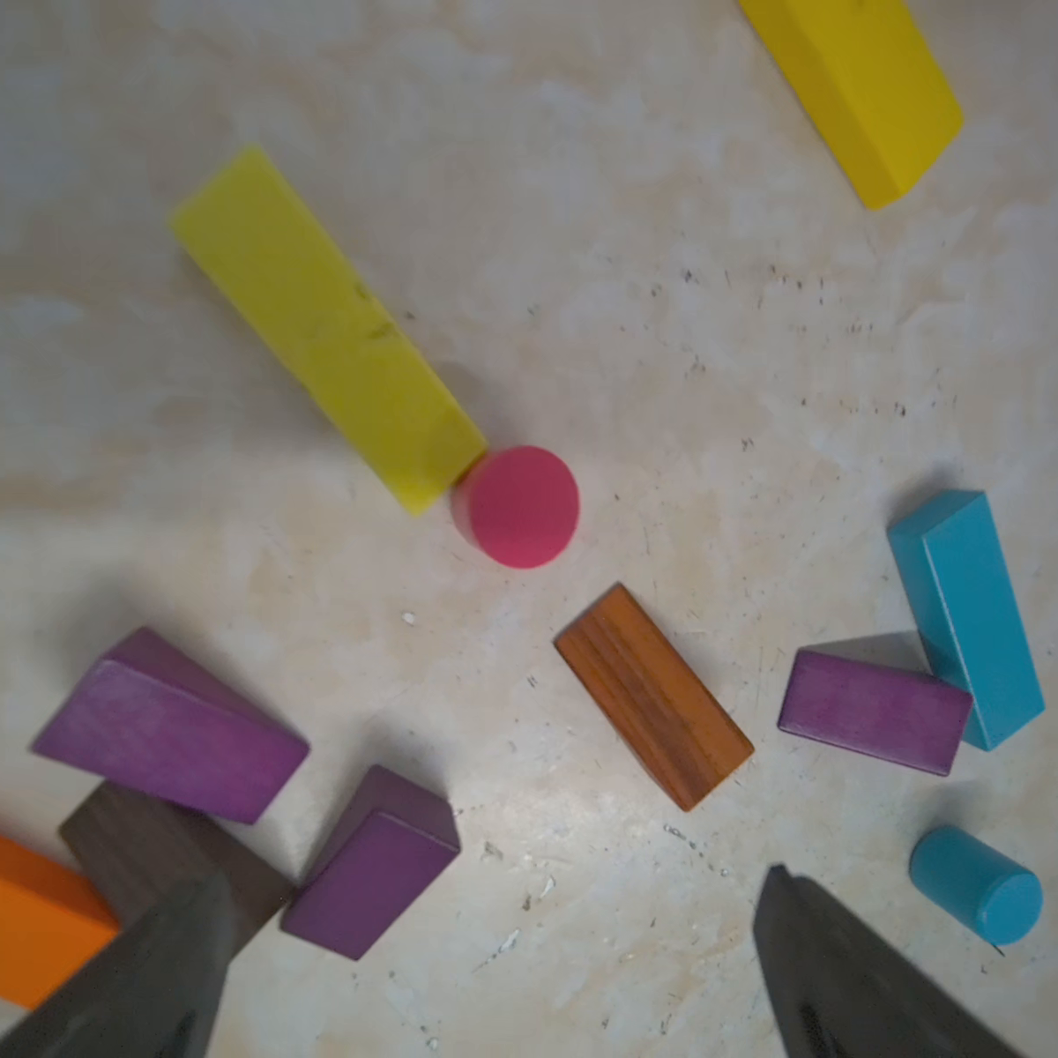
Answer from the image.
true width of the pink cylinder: 3.1 centimetres
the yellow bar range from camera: 14.5 centimetres
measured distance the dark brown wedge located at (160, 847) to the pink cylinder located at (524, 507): 13.5 centimetres
